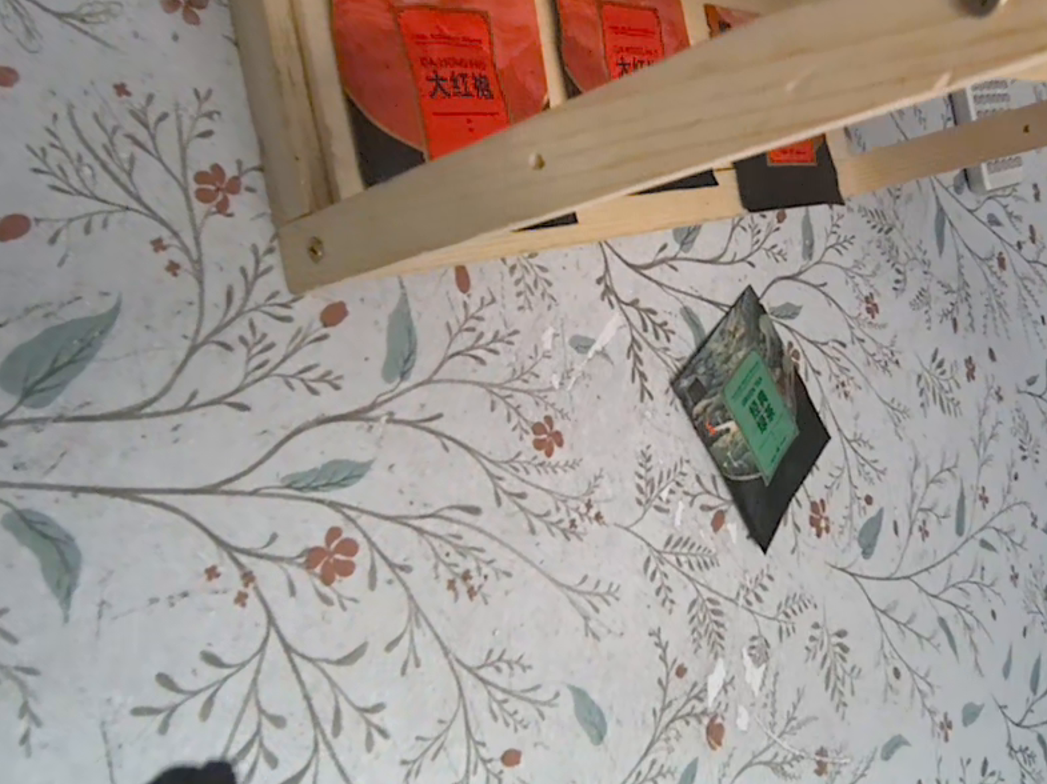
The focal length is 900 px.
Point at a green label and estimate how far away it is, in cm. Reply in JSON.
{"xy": [755, 404], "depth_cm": 41.2}
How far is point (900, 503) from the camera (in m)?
0.51
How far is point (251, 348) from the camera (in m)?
0.25
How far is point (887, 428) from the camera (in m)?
0.51
